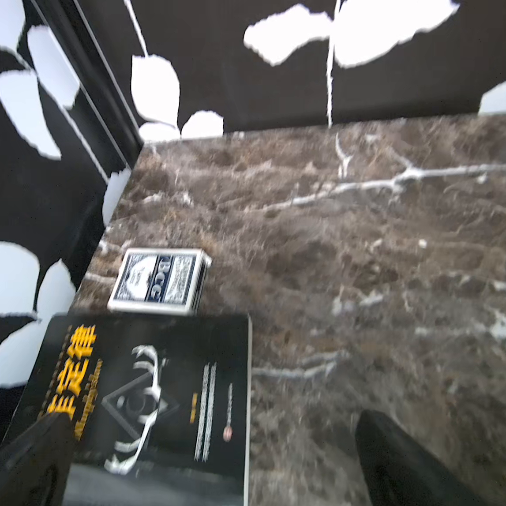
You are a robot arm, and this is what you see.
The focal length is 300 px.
(1) Does reaching the black book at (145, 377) mean moving the hand left or right?
Solution: Easy: left.
